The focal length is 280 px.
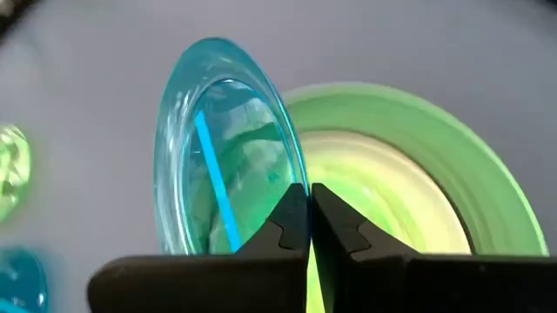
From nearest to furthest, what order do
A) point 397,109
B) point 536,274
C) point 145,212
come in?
point 536,274 < point 397,109 < point 145,212

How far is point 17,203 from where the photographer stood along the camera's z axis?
0.40 m

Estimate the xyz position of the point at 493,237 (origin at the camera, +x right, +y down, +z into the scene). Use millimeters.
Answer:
(133, 50, 172)

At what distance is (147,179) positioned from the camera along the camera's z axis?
32.3 centimetres

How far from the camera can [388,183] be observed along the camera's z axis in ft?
0.65

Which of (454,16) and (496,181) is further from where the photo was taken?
(454,16)

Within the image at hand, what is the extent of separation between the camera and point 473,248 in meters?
0.17

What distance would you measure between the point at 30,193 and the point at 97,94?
0.564 feet

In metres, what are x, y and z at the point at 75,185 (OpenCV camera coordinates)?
(-0.265, 0.038, 0.366)

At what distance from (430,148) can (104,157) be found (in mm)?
366

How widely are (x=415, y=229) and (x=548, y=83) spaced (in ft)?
0.49

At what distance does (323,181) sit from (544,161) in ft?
0.51

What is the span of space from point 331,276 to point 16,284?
0.47 m

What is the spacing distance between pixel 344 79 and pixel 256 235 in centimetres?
22.9

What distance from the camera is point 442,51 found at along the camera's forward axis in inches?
9.44

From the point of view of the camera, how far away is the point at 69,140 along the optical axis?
39.3cm

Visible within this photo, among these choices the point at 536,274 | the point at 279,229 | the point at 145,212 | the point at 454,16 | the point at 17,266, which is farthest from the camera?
the point at 17,266

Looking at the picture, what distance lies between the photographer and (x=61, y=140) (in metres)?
0.40

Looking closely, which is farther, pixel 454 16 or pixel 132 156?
pixel 132 156

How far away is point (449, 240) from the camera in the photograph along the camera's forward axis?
0.18 metres

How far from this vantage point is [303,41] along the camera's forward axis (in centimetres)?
29.3

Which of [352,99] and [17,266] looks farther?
[17,266]

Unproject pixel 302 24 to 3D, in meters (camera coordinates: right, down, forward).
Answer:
(0.026, -0.140, 0.298)
